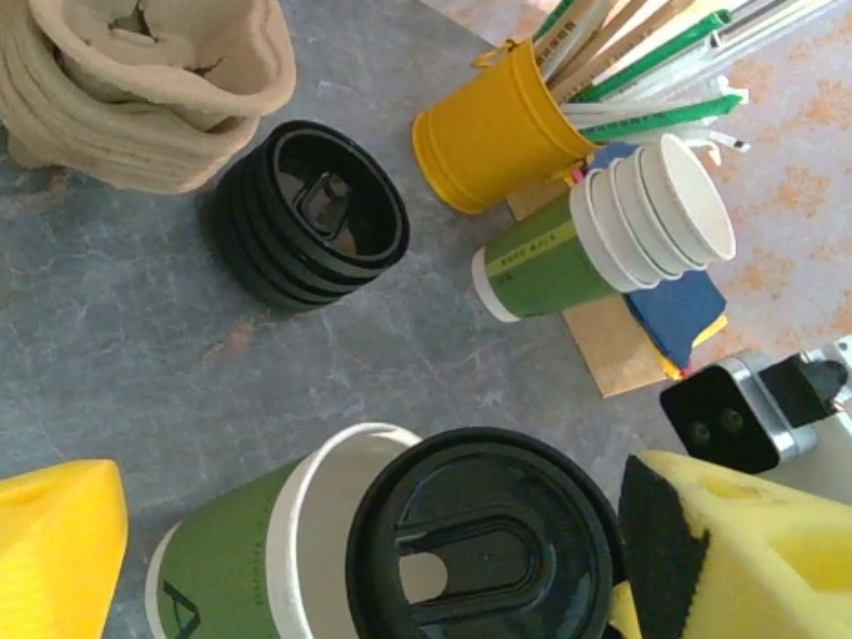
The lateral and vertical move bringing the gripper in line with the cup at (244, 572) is 38 mm left and 120 mm down.
